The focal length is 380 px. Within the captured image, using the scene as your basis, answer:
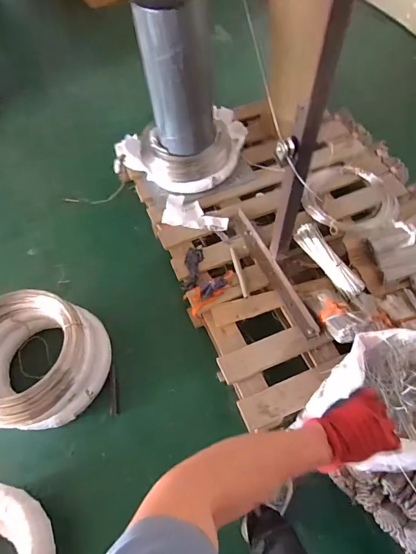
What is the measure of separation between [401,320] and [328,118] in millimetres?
1135

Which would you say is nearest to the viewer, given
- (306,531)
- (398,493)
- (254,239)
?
(398,493)

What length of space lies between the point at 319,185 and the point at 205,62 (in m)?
0.69

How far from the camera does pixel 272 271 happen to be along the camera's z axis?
56.49 inches

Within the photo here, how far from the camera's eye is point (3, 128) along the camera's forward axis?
2126mm

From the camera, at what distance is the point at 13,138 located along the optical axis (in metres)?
2.13

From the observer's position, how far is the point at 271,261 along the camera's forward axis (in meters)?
1.44

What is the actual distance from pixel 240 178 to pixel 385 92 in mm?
1214

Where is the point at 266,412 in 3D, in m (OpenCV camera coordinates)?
(0.181, 0.420, 1.191)

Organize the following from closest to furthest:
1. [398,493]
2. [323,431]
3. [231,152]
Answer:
[323,431] < [398,493] < [231,152]

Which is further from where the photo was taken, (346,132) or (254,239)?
(346,132)

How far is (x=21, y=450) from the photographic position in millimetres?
1289

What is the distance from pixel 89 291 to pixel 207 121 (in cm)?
83.7

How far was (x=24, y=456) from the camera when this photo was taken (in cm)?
128.2

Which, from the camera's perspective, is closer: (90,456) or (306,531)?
(306,531)

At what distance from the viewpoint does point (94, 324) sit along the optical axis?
136.8 centimetres

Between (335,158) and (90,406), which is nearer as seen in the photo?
(90,406)

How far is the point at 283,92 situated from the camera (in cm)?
157.6

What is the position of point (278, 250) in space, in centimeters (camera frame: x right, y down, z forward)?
(24.8, -9.2, 135.6)

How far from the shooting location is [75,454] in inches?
51.82

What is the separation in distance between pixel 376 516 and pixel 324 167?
132.3cm

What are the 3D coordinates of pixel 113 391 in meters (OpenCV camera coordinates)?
(-0.344, 0.419, 1.405)

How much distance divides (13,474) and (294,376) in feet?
3.22
